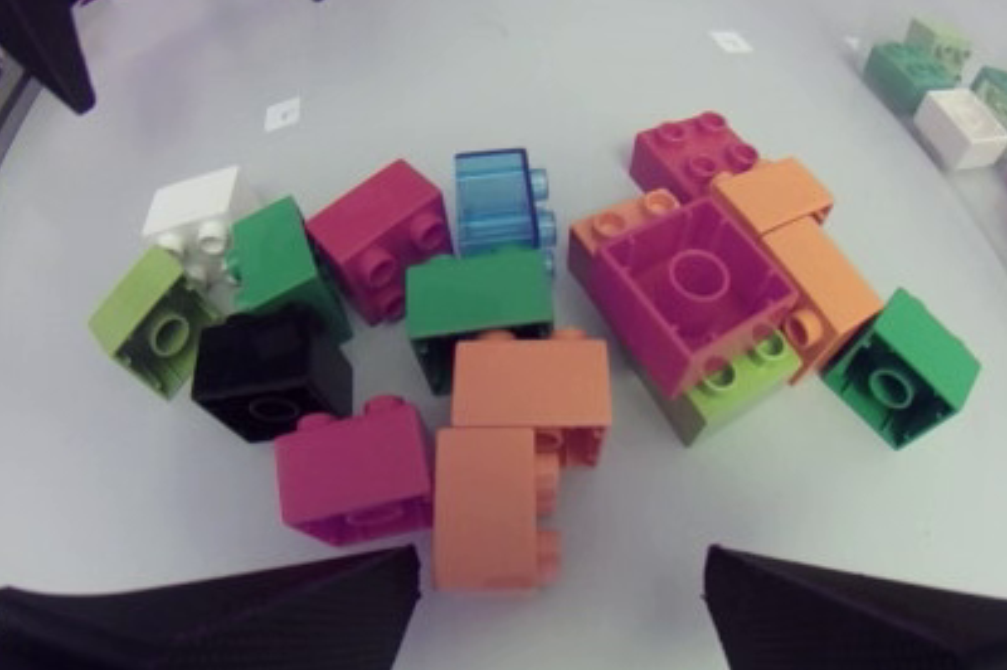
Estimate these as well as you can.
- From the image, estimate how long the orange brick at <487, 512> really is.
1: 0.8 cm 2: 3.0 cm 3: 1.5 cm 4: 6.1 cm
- 2
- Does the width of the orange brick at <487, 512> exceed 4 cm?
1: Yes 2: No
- 2
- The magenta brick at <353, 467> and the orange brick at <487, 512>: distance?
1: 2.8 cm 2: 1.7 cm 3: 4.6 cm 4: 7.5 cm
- 1
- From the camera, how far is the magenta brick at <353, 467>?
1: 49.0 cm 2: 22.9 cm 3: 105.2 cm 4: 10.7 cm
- 4
